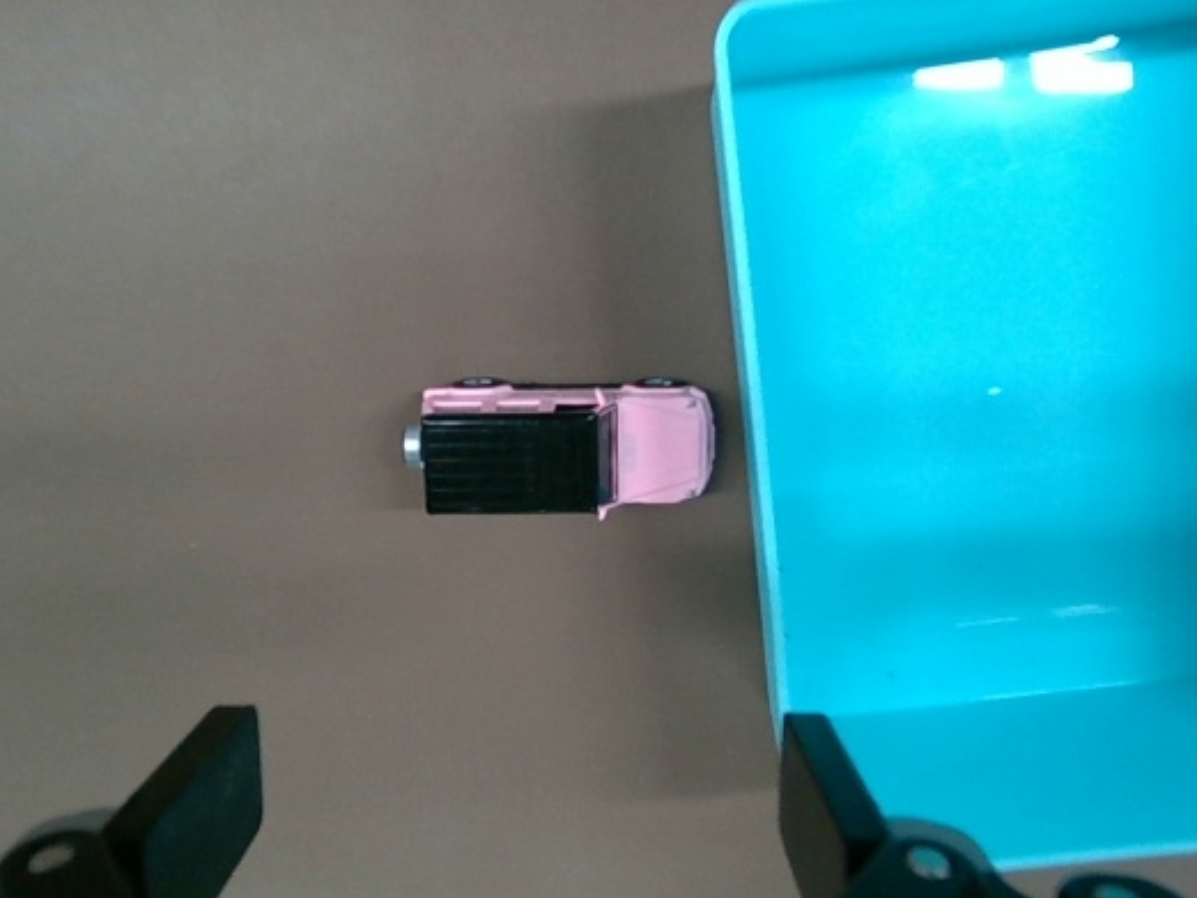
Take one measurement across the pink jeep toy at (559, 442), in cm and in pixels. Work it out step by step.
Physical size ~ 5.1 cm
Edge pixels: (559, 386), (559, 511)
Size in pixels = 511 - 386 = 125 px
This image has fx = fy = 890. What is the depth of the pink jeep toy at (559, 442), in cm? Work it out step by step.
Distance from the camera = focal length * physical size / size in pixels = 890 * 5.1 / 125 = 36.3 cm
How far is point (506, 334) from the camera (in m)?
0.39
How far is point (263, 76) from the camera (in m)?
0.37
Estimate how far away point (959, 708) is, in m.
0.42
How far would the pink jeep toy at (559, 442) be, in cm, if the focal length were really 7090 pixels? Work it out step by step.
Distance from the camera = focal length * physical size / size in pixels = 7090 * 5.1 / 125 = 289.3 cm
